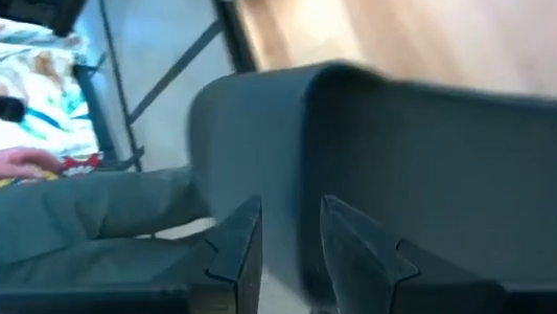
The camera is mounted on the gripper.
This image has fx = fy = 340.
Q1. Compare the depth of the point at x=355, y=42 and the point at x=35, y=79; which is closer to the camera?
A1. The point at x=355, y=42.

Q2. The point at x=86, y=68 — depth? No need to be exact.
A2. Roughly 2.3 m.

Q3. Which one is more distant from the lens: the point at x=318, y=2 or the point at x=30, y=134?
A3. The point at x=30, y=134.

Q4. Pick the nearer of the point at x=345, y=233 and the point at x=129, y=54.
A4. The point at x=345, y=233.

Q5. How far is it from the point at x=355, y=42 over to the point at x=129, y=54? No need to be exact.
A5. Roughly 2.1 m.

